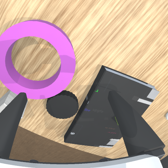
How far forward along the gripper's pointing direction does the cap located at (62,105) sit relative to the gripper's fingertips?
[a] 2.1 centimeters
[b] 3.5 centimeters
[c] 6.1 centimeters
c

